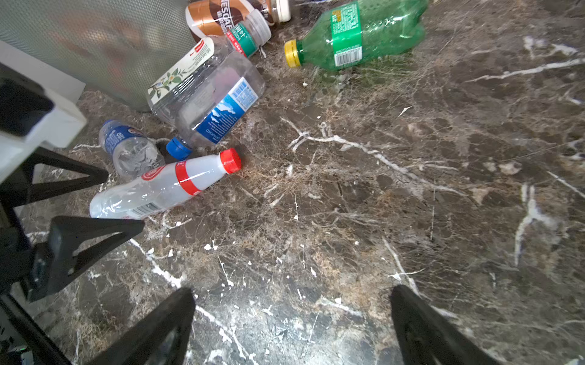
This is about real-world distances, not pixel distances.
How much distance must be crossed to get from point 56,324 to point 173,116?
1.215 feet

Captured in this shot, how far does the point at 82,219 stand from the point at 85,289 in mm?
258

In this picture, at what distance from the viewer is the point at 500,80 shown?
0.710 ft

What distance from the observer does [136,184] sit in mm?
267

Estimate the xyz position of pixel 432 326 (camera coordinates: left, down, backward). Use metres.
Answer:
(-0.047, 0.046, -0.069)

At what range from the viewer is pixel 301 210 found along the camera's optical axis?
248 millimetres

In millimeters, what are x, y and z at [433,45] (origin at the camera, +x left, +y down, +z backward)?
(-172, -154, -249)

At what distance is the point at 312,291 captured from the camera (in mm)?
222

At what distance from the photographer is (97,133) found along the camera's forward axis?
0.43 meters

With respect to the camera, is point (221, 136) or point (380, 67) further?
point (221, 136)

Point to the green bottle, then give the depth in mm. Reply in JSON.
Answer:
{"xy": [364, 31], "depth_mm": 224}

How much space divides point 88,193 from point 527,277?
625 millimetres

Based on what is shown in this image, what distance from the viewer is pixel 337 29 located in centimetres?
22.8

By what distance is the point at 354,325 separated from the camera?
0.20 m

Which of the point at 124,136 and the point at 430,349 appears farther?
the point at 124,136

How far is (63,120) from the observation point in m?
0.14

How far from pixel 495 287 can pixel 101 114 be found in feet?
2.25

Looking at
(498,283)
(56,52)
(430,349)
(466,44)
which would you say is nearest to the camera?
(430,349)
